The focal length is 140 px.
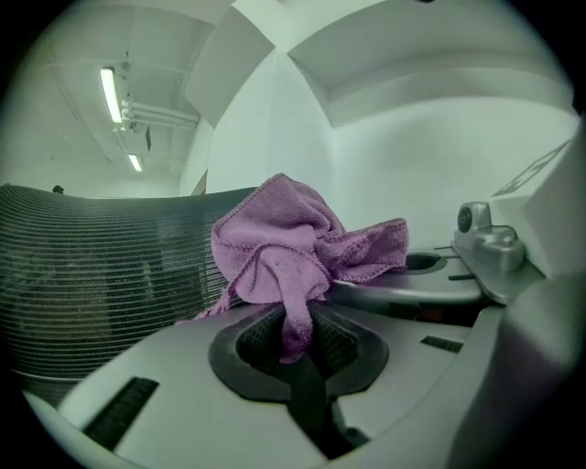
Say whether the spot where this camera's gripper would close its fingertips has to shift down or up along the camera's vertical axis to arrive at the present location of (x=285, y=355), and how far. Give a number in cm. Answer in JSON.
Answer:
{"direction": "down", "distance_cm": 3.6}

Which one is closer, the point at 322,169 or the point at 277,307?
the point at 277,307

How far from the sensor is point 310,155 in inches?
9.98

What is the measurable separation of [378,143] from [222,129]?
482mm

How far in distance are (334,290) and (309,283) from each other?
0.082ft

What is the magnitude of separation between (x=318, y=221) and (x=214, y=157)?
1.679 ft

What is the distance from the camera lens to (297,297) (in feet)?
0.277

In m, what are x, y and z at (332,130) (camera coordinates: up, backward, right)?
(0.282, -0.313, 0.106)

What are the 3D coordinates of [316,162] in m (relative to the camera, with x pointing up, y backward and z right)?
(0.151, -0.266, 0.047)

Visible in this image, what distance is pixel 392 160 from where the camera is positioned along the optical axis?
0.751ft

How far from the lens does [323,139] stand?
28.8 centimetres

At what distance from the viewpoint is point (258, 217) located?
0.352ft

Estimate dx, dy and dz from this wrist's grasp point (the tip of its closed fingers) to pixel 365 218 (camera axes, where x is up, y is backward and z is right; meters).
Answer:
(0.089, -0.170, 0.150)

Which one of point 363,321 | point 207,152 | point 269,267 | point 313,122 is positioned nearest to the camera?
point 363,321

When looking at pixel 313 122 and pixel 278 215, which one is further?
pixel 313 122

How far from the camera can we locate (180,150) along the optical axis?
2387 millimetres

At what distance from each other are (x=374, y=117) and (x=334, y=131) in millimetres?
109

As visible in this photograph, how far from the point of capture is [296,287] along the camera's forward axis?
8.8 cm

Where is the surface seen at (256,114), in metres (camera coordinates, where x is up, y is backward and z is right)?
(0.237, -0.216, -0.073)

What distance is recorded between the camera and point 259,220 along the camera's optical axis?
0.353 ft

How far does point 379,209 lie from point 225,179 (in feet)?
1.234

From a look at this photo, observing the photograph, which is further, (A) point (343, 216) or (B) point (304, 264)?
(A) point (343, 216)

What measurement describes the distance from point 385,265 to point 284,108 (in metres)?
0.288

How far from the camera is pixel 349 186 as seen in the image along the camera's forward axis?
0.299 meters

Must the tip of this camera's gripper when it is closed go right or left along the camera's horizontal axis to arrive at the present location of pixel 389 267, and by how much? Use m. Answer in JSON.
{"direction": "right", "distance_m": 0.073}

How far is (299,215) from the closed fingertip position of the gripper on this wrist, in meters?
0.069

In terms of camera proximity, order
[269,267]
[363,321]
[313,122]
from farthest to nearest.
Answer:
1. [313,122]
2. [269,267]
3. [363,321]
